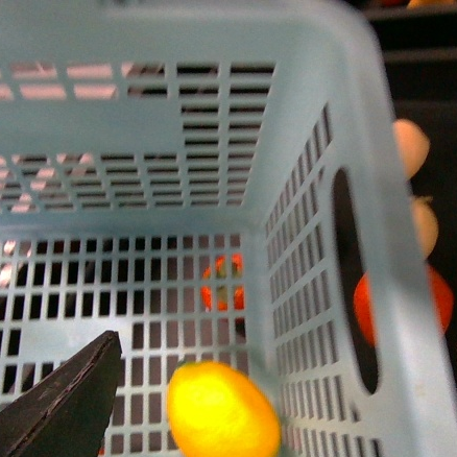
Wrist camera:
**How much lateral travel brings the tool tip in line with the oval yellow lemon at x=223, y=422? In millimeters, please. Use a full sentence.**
Lining my fingers up with the oval yellow lemon at x=223, y=422 takes a sideways move of 27 millimeters left.

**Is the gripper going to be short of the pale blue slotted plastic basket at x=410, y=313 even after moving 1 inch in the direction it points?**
yes

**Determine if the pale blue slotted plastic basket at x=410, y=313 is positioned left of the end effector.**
no

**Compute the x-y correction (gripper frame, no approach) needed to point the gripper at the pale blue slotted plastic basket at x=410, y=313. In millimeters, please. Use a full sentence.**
The sideways and vertical offset from the gripper's axis to the pale blue slotted plastic basket at x=410, y=313 is 50 millimeters right and 25 millimeters down.

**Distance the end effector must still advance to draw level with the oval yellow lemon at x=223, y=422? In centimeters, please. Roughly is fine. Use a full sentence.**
The fingertips would draw level with the oval yellow lemon at x=223, y=422 after a forward move of 10 centimeters.

